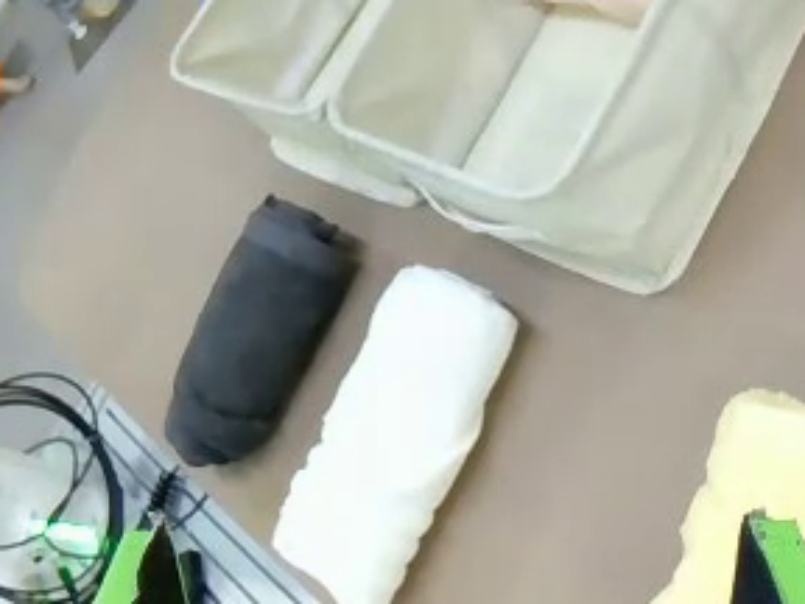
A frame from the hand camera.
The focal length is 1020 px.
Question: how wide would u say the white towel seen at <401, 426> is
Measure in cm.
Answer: 9.1 cm

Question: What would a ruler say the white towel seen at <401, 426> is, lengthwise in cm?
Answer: 20.7 cm

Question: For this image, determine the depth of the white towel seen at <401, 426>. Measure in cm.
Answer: 60.8 cm

